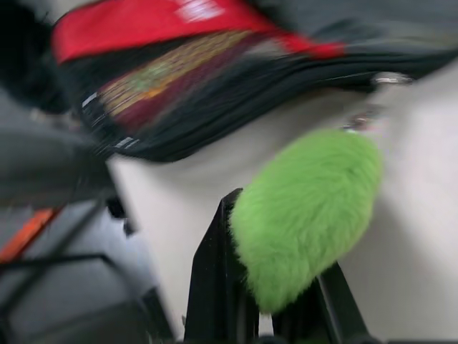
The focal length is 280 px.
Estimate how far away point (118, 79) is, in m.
0.15
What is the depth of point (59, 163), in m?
0.34
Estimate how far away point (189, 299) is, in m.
0.06
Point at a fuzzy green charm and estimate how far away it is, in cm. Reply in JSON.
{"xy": [303, 213], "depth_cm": 5.9}
